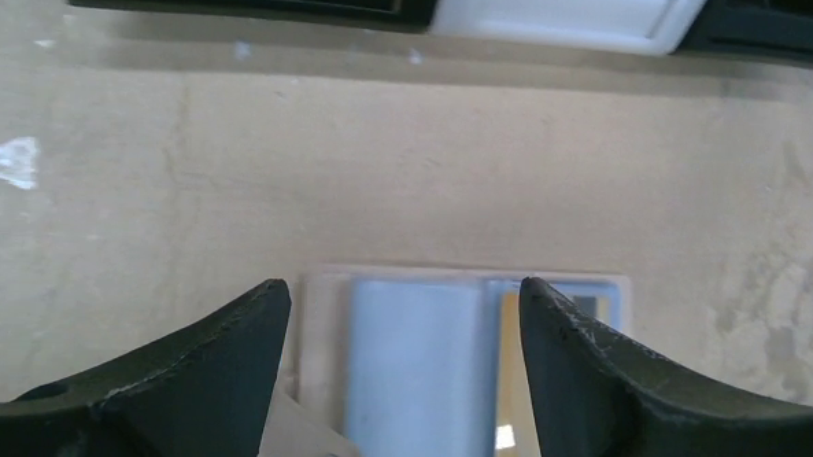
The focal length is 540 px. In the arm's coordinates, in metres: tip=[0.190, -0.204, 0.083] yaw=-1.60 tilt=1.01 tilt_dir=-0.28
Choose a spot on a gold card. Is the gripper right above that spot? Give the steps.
Gold card: pixel (517, 409)
Spot straight below the gripper: (345, 284)
Error right in the image ≈ 0.072 m
Error up in the image ≈ -0.052 m
Image right, in the arm's axes = (cos(yaw), sin(yaw)) = (cos(-1.60), sin(-1.60)) = (-0.029, -1.000)
Image up, in the arm's axes = (-sin(yaw), cos(yaw)) = (1.000, -0.029)
Move = error right * image right + error up * image up = 0.072 * (-0.029, -1.000) + (-0.052) * (1.000, -0.029) = (-0.054, -0.070) m
New position = tip + move = (0.190, -0.204) + (-0.054, -0.070) = (0.136, -0.274) m
Length of the move = sqrt((-0.054)^2 + (-0.070)^2) = 0.088 m
Lined up (within 0.02 m)? 0.088 >= 0.02, so no
